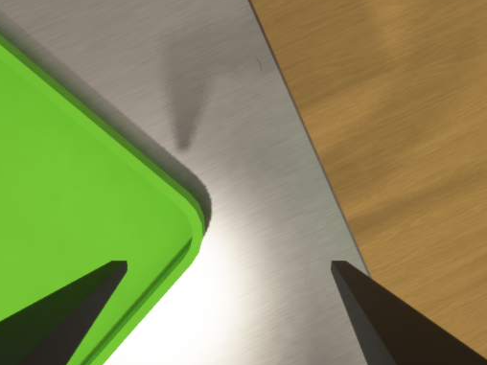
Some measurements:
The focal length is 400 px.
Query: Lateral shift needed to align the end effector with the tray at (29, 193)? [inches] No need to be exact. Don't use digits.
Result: left by five inches
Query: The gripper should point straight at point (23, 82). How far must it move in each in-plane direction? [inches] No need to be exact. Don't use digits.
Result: left by five inches; up by three inches
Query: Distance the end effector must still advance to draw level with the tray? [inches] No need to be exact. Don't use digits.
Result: three inches
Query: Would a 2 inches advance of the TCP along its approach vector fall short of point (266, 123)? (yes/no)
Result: yes
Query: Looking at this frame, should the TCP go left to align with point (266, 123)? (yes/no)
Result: no
